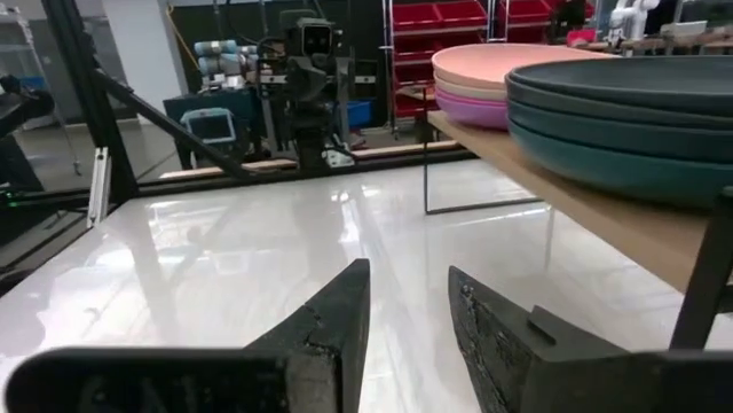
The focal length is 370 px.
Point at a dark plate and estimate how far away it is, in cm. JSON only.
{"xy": [688, 143], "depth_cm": 13.8}
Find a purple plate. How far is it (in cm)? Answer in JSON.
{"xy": [474, 114], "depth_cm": 35.0}
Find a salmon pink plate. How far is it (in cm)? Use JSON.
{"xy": [472, 64], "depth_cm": 40.6}
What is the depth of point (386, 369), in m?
0.29
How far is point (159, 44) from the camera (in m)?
4.20
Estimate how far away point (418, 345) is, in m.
0.31
